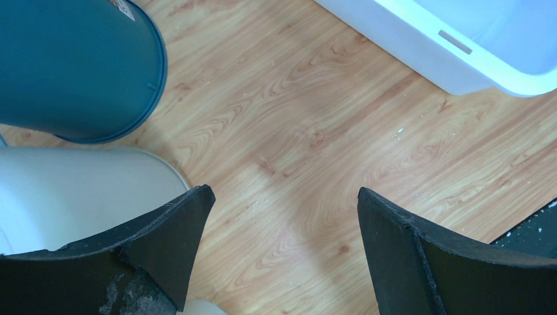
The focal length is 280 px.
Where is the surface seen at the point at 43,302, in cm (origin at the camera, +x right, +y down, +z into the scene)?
(-4.4, 2.6, 5.2)

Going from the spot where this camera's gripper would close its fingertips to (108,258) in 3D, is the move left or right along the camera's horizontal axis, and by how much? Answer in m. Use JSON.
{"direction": "left", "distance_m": 0.039}

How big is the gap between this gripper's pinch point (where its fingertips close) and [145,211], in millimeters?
231

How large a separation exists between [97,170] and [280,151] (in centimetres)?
23.8

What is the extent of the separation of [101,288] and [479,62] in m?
0.34

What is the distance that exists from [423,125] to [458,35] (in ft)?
0.54

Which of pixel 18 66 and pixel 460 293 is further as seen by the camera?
pixel 18 66

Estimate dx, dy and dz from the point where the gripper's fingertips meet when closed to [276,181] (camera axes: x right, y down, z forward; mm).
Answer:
(-10, 15, 285)

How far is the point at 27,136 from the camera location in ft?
1.50

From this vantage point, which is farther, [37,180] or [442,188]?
[442,188]

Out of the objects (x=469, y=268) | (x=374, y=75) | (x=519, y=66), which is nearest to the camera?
(x=469, y=268)

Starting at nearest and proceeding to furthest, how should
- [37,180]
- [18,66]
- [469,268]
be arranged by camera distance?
[469,268], [37,180], [18,66]

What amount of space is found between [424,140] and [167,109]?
0.40 m

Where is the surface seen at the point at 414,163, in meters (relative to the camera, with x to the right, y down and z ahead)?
(0.197, 0.005, 0.424)

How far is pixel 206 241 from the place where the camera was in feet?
1.43

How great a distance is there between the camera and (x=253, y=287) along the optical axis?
0.43 metres

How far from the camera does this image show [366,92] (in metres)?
0.43

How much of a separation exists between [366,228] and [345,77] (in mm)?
343

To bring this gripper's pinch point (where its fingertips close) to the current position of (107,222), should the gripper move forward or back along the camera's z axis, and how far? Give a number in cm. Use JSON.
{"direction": "forward", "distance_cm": 10.5}

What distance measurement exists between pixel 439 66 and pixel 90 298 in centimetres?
40.6

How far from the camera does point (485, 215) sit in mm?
416

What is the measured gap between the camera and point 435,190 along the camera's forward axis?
421 millimetres

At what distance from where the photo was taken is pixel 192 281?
0.44 meters

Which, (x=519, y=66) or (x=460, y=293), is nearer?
(x=460, y=293)

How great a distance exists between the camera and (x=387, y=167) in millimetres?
426

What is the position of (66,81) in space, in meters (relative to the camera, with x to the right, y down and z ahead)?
(-0.232, -0.084, 0.300)

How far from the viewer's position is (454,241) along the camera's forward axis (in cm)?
8.2
